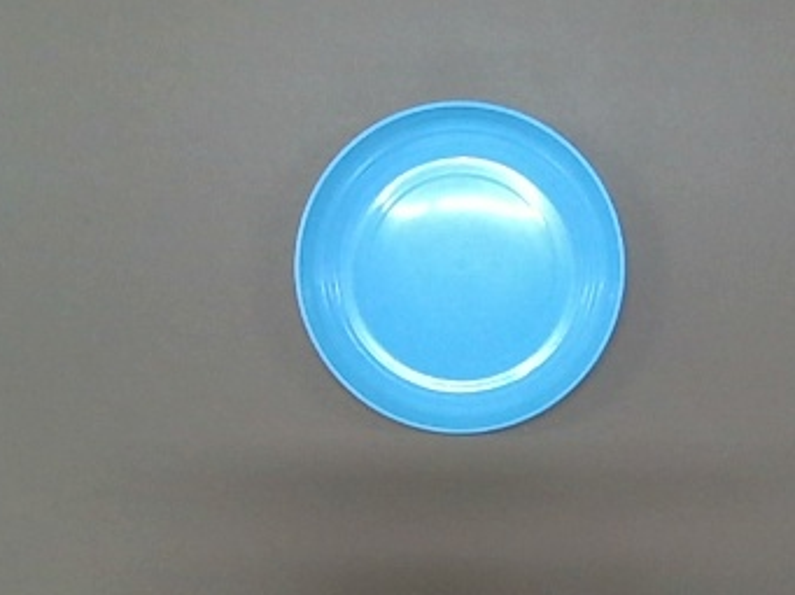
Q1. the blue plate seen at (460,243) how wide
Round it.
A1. Approximately 0.20 m.

